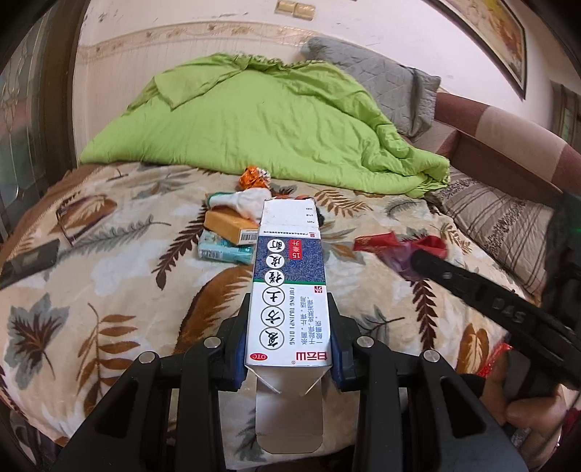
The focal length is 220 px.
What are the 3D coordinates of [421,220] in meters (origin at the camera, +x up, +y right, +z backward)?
(0.062, 0.379, -0.560)

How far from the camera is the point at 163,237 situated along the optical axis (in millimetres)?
302

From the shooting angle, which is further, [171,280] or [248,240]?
[248,240]

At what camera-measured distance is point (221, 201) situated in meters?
0.342

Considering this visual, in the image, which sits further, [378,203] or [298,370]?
[378,203]

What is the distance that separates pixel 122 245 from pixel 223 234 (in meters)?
0.167

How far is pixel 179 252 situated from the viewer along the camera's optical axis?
29.0 centimetres

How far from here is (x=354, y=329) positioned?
88 mm

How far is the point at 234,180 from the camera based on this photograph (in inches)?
20.95

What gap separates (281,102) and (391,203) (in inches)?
18.85

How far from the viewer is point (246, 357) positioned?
7.8cm

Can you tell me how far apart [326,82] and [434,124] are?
603mm

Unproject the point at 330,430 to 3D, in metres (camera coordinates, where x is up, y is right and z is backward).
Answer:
(-0.177, 0.039, -0.152)

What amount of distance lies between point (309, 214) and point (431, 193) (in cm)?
76.2

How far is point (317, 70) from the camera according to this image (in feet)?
2.231

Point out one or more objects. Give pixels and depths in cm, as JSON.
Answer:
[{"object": "bed", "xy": [109, 291], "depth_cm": 20.3}, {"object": "white-and-blue medicine carton", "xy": [289, 291], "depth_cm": 9.7}]

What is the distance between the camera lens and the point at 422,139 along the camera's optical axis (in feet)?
2.882

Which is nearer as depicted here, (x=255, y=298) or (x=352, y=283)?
(x=255, y=298)
